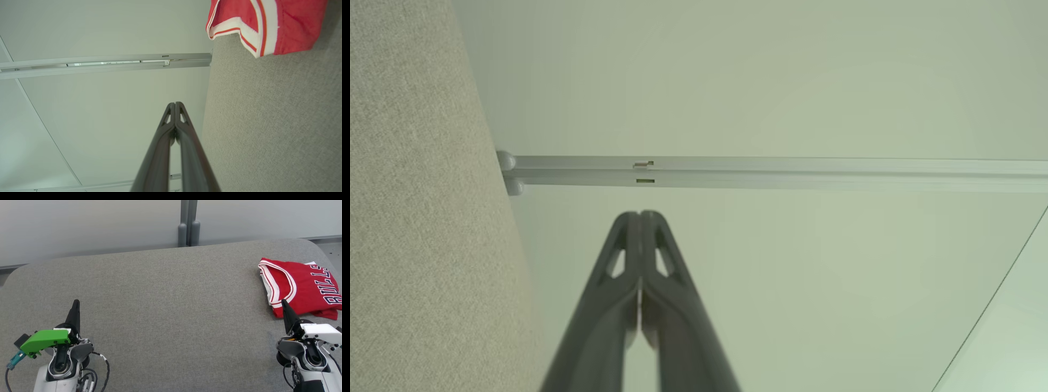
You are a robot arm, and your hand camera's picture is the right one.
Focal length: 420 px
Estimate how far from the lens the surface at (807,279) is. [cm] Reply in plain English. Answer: I'd estimate 91.0 centimetres.
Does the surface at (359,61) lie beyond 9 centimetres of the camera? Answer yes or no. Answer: yes
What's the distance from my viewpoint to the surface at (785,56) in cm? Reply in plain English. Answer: Close to 63.0 centimetres.
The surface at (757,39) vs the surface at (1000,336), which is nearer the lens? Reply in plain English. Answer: The surface at (757,39) is closer to the camera.
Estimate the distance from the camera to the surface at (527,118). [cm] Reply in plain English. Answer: It's roughly 65.1 centimetres from the lens.
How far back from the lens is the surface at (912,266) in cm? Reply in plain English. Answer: I'd estimate 89.8 centimetres.
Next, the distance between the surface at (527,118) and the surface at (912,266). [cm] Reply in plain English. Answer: That's roughly 78.9 centimetres.
